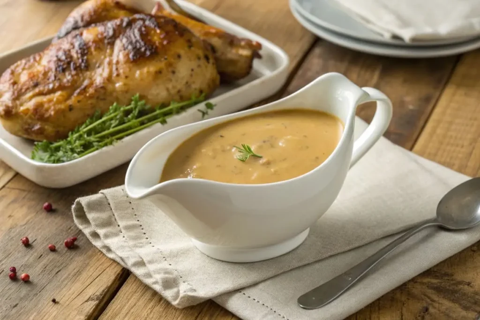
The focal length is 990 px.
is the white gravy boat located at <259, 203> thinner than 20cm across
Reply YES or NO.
YES
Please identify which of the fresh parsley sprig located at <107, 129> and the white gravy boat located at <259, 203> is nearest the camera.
the white gravy boat
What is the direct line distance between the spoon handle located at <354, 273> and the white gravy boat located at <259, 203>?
8.5cm
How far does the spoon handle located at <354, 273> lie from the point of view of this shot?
66.8cm
